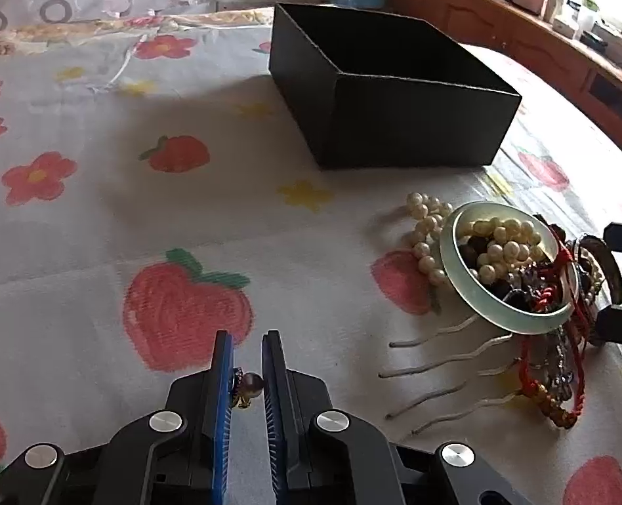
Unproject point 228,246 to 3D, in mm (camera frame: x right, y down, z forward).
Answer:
(-35, -3, 169)

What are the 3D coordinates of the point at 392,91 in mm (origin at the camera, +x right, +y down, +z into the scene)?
(42, -78, 185)

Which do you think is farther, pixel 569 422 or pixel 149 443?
pixel 569 422

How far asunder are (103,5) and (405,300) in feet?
6.722

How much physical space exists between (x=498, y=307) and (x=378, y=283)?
53mm

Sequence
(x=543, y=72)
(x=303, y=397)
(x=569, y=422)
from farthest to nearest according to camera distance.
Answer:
(x=543, y=72)
(x=569, y=422)
(x=303, y=397)

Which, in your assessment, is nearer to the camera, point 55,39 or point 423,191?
point 423,191

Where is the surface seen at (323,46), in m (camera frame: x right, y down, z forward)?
(0.013, -0.152, 0.272)

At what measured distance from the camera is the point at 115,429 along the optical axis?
0.110 metres

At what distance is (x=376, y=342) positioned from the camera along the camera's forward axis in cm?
15.2

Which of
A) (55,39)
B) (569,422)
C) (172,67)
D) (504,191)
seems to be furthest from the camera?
(55,39)

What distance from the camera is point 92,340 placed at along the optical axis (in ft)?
0.420

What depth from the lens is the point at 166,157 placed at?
201mm

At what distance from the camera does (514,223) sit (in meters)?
0.173

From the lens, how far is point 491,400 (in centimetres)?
14.0

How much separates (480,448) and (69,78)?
0.346m

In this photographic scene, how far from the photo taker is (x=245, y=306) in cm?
15.1

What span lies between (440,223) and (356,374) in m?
0.088

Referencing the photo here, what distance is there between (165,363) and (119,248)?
5.7cm

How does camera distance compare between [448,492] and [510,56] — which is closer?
[448,492]

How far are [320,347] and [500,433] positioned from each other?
81mm

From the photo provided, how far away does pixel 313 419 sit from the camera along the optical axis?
0.075m

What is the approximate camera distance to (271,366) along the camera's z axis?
0.316ft
